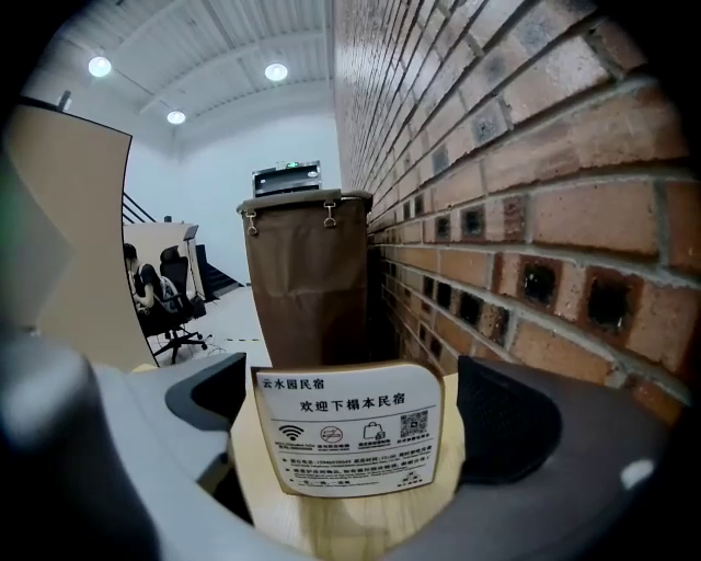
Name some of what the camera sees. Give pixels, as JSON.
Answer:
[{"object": "card stand", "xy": [348, 428]}]

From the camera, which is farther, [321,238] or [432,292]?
[321,238]

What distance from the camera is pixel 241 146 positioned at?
3636 mm

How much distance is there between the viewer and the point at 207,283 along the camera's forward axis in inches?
118.16

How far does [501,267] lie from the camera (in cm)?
15.3

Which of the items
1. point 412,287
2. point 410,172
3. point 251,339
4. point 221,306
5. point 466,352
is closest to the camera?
point 466,352

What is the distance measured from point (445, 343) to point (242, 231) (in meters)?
5.27

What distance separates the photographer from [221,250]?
422.9cm

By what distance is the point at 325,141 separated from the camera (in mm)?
3851

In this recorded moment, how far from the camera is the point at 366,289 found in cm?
47.5

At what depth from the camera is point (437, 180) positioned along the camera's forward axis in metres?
0.25

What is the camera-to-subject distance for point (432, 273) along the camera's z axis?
31.8 cm

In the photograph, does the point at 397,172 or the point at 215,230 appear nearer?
the point at 397,172

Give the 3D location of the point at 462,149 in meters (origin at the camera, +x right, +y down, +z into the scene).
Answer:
(0.162, -0.182, 0.172)

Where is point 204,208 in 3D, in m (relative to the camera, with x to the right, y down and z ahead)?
(-4.470, -2.118, 3.920)

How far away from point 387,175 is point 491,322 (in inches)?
21.31

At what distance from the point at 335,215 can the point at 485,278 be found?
0.36 metres

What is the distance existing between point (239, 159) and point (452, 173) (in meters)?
5.91
